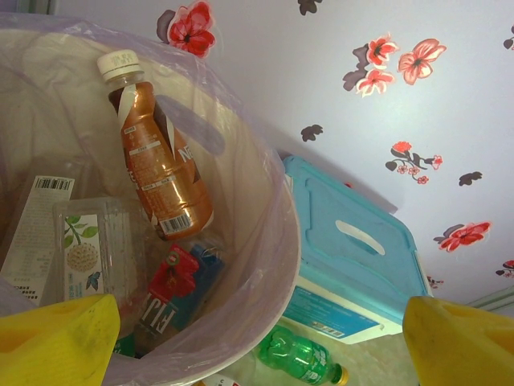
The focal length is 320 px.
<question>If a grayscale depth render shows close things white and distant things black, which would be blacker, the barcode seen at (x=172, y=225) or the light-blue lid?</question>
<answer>The light-blue lid.</answer>
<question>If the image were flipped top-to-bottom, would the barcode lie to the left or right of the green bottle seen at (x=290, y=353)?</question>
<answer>Left.</answer>
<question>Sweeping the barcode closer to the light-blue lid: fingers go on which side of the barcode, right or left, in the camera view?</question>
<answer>Left.</answer>
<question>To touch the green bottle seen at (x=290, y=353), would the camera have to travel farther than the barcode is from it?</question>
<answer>Yes.</answer>
